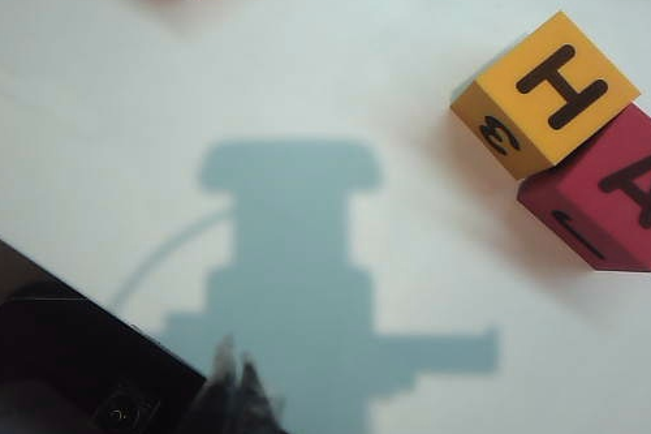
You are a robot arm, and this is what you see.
The straight-line distance between the gripper tips and the yellow block at (546,95) is 21 centimeters.
The gap between the jaw tips and the pink-red block at (617,188) is about 21 centimeters.
